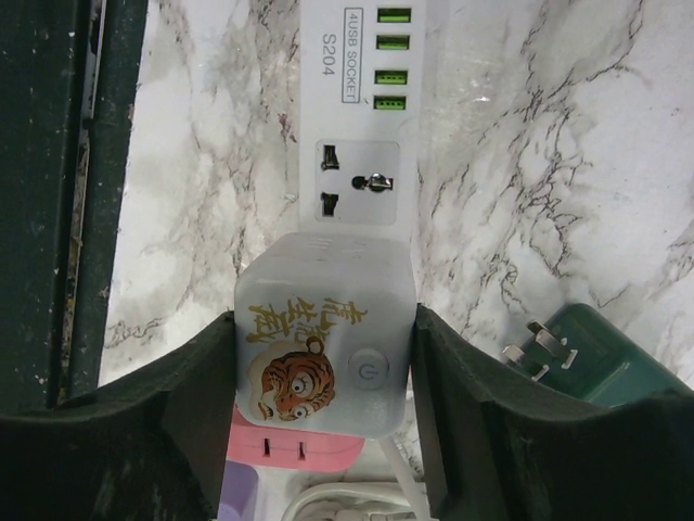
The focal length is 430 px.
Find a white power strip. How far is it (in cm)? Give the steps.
Pixel: (362, 46)
Edges: (301, 120), (418, 121)
Size in the image = √((418 − 301)² + (121 − 120)²) = 117 px
Real size ≈ 5.5 cm
Distance = focal length × real size ÷ size in the image = 430 × 5.5 ÷ 117 = 20.2 cm
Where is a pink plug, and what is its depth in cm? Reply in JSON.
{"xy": [271, 440], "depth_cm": 14.6}
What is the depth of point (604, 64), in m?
0.182
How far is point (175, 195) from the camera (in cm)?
21.8
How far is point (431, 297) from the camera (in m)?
0.219
